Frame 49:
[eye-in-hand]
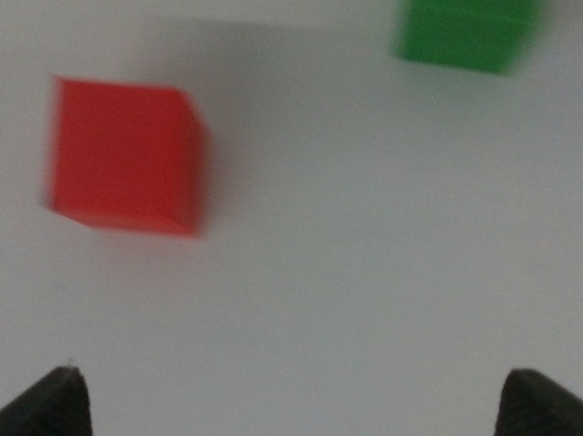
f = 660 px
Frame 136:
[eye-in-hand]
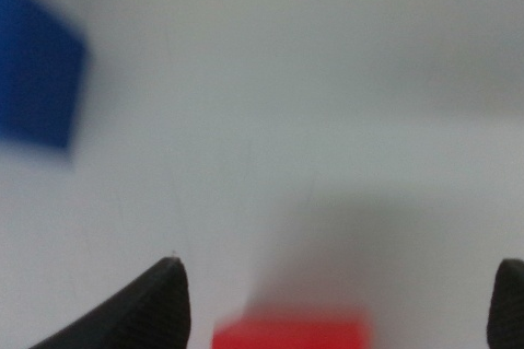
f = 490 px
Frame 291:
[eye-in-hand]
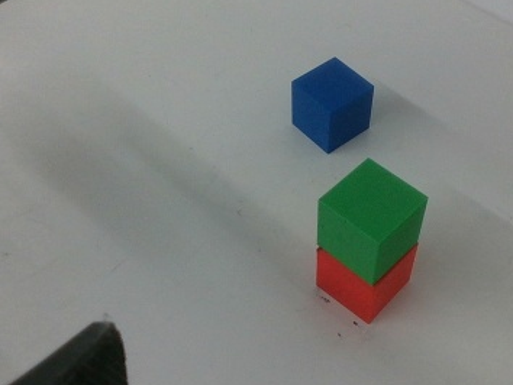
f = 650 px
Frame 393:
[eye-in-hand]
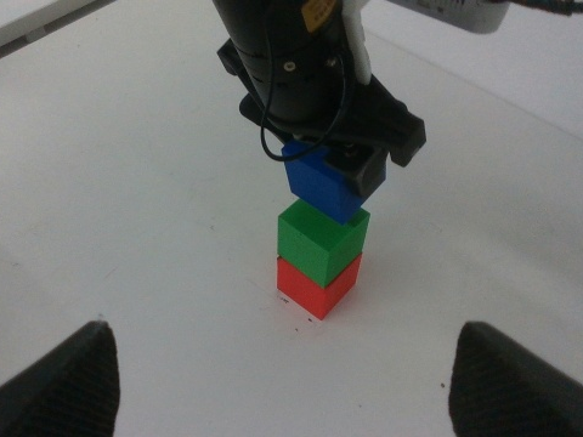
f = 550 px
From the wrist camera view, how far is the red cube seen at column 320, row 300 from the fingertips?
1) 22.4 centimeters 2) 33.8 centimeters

2

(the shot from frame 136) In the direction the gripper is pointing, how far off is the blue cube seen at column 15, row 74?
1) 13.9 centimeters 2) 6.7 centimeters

2

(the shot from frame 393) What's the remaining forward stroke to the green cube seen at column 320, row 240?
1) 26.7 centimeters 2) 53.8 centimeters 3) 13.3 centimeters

1

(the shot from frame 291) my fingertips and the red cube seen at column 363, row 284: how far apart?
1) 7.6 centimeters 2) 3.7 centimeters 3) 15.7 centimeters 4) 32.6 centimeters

4

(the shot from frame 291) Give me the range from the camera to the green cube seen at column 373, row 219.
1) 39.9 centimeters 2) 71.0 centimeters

1

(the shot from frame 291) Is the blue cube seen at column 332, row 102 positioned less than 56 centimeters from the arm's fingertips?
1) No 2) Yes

2

